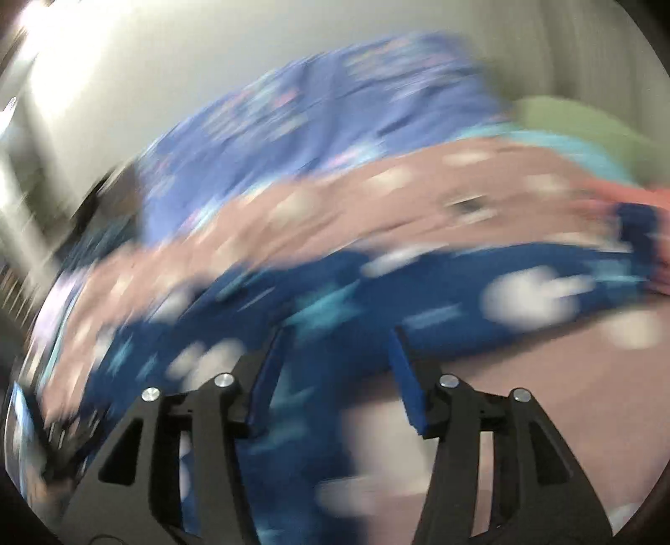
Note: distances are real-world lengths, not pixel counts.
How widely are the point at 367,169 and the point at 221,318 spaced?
0.438m

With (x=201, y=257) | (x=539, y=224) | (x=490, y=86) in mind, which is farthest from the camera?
(x=490, y=86)

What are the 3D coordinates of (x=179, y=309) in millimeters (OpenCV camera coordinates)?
(-214, 59, 302)

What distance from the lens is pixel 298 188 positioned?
532mm

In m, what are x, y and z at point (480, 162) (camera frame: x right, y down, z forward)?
(0.295, -0.211, 0.434)

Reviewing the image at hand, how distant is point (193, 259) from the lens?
593 mm

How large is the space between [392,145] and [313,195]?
1.301ft

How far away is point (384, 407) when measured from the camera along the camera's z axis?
0.480 ft

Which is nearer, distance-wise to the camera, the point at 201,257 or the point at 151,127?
the point at 201,257

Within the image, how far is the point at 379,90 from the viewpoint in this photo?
28.79 inches

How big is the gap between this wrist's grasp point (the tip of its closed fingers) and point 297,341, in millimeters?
76

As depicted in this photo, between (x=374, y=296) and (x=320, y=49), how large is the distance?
1069 millimetres

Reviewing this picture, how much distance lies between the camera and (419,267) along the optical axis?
0.746 feet

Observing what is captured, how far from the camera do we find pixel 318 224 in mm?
481

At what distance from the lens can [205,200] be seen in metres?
0.854

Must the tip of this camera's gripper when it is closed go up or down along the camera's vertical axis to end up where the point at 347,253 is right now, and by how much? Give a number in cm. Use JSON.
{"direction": "up", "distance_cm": 5.0}

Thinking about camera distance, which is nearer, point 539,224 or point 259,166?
point 539,224

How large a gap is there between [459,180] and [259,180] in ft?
2.133

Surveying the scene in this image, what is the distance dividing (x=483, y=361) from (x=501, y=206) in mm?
321

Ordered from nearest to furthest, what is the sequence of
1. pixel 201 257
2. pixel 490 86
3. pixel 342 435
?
pixel 342 435 → pixel 201 257 → pixel 490 86

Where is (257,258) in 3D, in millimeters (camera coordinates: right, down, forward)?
(-152, -15, 485)

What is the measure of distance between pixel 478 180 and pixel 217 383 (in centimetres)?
49.2

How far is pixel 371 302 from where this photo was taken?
0.204 m

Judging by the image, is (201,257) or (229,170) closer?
(201,257)

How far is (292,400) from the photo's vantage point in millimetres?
157

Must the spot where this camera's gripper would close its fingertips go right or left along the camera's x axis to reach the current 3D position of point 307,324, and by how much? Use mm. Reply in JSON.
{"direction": "left", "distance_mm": 25}

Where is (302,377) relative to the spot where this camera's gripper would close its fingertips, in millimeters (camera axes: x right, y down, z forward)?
(-24, 41, 37)
